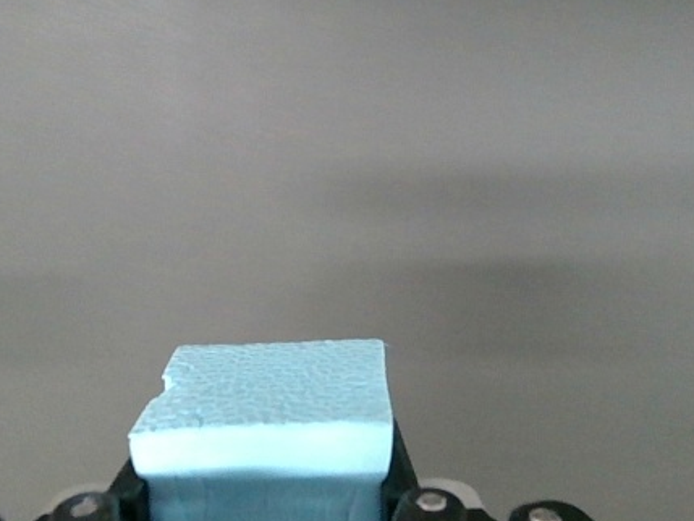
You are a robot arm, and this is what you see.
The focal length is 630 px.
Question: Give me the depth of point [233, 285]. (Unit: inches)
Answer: 17.8 in.

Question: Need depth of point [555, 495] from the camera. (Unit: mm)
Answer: 518 mm.

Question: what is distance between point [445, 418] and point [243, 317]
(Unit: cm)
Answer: 17.5 cm.

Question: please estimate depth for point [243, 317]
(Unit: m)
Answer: 0.461 m.

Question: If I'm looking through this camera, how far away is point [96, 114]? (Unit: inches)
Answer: 16.2 in.

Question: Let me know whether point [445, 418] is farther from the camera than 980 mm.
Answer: No.

